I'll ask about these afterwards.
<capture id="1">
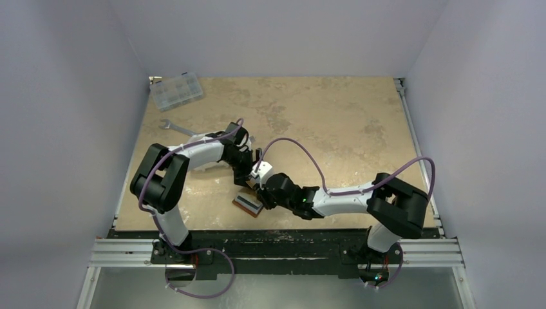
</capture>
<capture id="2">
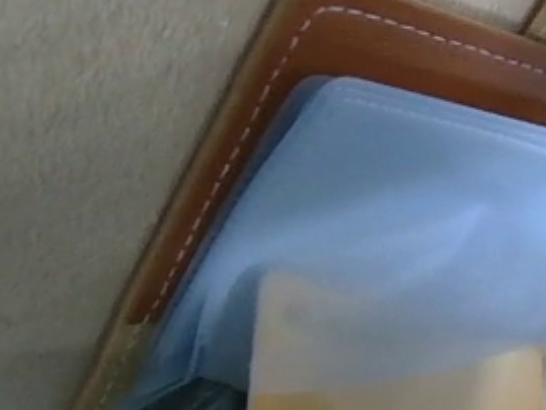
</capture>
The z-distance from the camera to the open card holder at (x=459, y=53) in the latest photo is 0.122 meters.
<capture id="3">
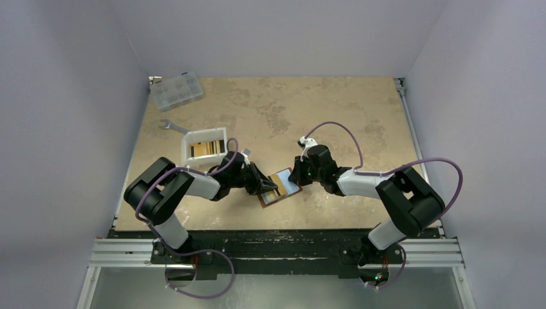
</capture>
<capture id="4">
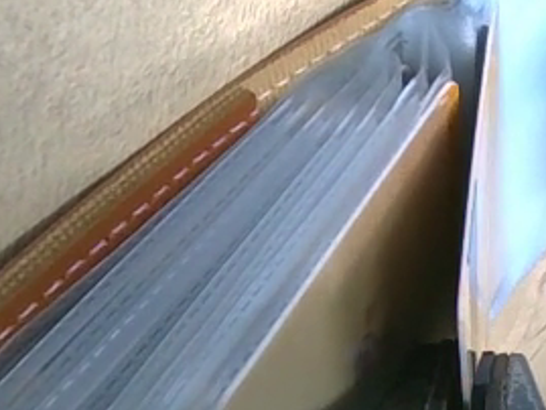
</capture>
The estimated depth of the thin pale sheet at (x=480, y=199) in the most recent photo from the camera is 0.137 meters.
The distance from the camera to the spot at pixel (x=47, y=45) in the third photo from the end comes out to 0.102 meters.
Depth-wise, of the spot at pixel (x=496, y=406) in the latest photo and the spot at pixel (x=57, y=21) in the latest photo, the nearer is the spot at pixel (x=57, y=21) in the latest photo.
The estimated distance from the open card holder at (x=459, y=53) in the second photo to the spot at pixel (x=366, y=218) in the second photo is 0.030 meters.
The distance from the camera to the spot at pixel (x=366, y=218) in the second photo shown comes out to 0.136 meters.
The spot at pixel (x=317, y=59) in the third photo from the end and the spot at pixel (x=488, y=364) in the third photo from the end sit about 0.081 meters from each other.
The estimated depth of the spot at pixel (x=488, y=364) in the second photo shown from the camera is 0.168 meters.
